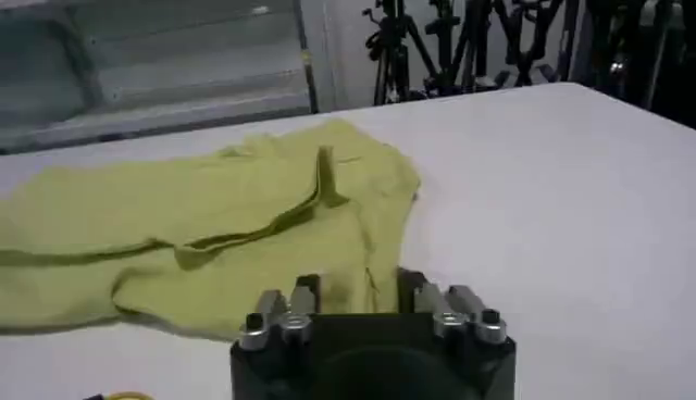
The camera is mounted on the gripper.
Estimate the camera's range to point (195,91).
Answer: 1.135 meters
Please estimate how far point (263,230) lies from point (588,257).
Answer: 0.232 meters
camera to point (83,373) distance pls
Answer: 0.192 meters
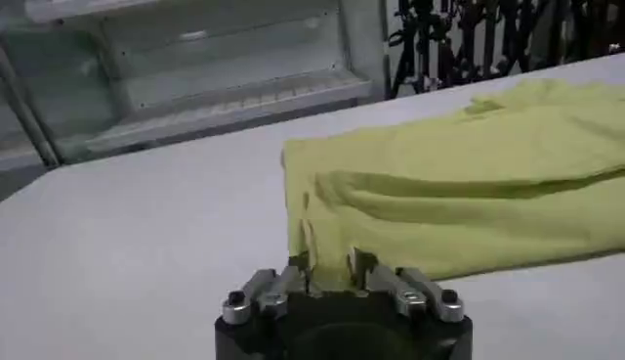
Estimate the camera's range to point (300,107).
Answer: 1.008 meters
Please estimate how far point (44,264) lies from point (448,127).
Answer: 0.468 meters
camera to point (44,264) distance pls
Answer: 0.301 meters
